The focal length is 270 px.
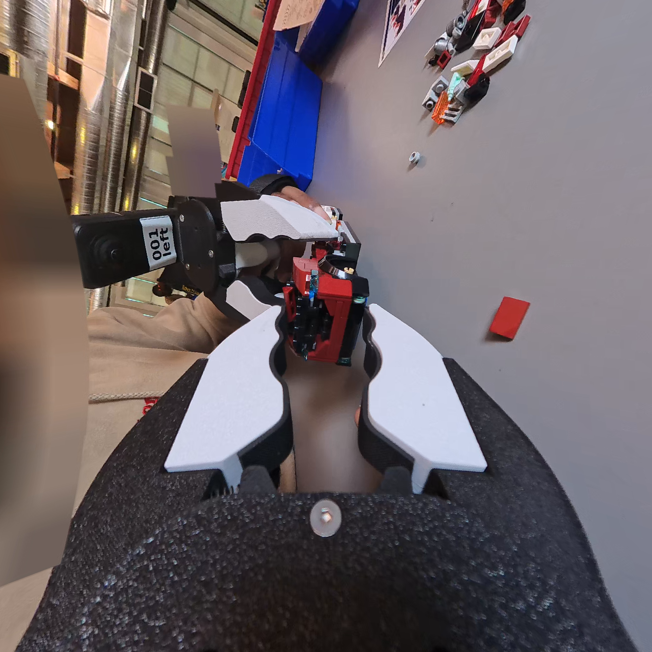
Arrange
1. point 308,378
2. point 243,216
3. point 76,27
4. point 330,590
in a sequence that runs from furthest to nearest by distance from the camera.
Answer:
1. point 76,27
2. point 308,378
3. point 243,216
4. point 330,590

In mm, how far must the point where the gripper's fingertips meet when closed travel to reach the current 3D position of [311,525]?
105

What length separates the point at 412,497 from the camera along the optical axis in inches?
2.07

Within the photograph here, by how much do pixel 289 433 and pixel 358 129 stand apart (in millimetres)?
360

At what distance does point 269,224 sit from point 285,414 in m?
0.136

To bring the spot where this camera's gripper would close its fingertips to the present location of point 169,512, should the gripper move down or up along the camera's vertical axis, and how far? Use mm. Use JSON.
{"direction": "down", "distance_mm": 45}

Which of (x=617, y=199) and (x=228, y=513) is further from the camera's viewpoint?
(x=617, y=199)

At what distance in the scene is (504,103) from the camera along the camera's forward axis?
0.478 feet

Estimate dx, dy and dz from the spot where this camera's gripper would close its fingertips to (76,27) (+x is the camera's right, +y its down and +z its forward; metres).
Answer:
(-3.499, -4.182, 3.694)

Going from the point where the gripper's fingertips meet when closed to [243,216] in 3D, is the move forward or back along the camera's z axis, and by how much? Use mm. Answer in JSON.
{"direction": "forward", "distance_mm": 41}

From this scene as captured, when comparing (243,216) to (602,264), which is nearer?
(602,264)

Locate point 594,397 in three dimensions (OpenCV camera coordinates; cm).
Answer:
(8.6, 2.3, 8.8)

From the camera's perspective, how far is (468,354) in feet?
0.427

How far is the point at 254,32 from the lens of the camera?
4.715 metres

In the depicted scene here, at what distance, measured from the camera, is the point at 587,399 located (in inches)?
3.52

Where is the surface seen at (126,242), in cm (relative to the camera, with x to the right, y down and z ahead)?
(-14.0, -5.8, 19.2)

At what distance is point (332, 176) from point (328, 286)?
0.985 feet

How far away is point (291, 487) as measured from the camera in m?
0.257

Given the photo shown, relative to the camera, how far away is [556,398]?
3.81 inches

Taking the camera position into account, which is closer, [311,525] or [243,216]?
[311,525]

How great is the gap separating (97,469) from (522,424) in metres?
0.312

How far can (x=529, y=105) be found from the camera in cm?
13.2

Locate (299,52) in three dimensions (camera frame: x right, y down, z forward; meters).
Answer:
(-0.056, -0.567, 0.567)

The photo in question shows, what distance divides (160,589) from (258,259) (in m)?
0.219

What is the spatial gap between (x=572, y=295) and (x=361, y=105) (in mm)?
344

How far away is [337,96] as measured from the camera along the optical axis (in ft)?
1.405

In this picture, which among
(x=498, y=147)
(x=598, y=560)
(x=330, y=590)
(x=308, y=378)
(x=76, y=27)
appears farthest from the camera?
(x=76, y=27)
